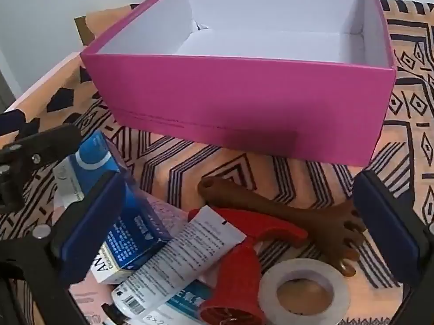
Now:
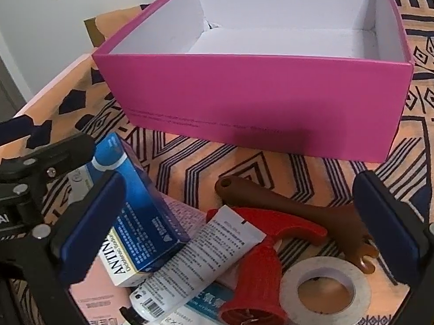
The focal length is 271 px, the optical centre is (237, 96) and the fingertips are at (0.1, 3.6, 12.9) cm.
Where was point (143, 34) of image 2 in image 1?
[131, 33]
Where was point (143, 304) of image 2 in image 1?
[124, 301]
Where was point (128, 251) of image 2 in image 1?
[110, 249]
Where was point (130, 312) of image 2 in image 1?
[112, 309]
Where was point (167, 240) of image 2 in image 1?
[148, 239]
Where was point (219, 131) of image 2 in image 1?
[205, 132]
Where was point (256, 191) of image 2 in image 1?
[238, 192]
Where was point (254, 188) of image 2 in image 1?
[236, 189]
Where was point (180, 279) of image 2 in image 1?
[161, 277]
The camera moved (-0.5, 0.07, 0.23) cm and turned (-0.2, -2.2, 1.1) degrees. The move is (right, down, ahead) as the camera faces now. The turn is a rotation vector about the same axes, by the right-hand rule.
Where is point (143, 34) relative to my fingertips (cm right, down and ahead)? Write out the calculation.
In image 1: (131, 33)
Lens distortion: too large to triangulate
Estimated depth: about 32.8 cm
Right of the camera: about -12.2 cm
Down from the camera: about -8.1 cm
From the fingertips = (right, down, depth) - fingertips = (-12.2, -8.1, 32.8) - (0.1, 3.6, 12.9) = (-12.3, -11.7, 19.9) cm
Between the fingers? no
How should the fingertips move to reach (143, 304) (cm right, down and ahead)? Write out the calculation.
In image 1: (124, 301)
Lens distortion: too large to triangulate
Estimated depth: about 11.5 cm
Right of the camera: about -5.4 cm
Down from the camera: about 12.1 cm
From the fingertips = (right, down, depth) - fingertips = (-5.4, 12.1, 11.5) - (0.1, 3.6, 12.9) = (-5.5, 8.5, -1.4) cm
Between the fingers? no
